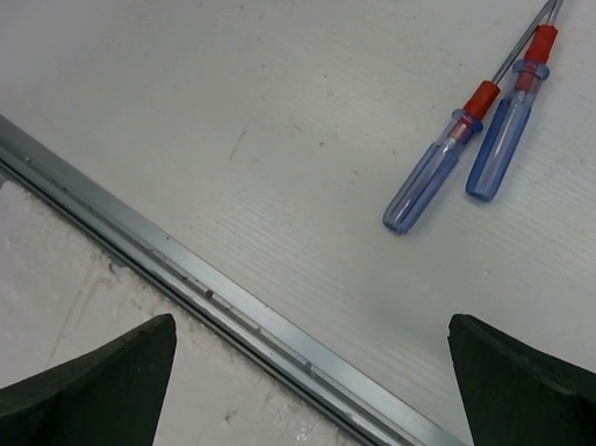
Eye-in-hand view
Operator: If you swept your gaze across the photo from one side edge to the other, which edge, left or right, should you start from to reach the thin shaft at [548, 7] as early as possible?
Robot: right
Operator: Which side of the frame, right or left, is free of the thin shaft?
Robot: left
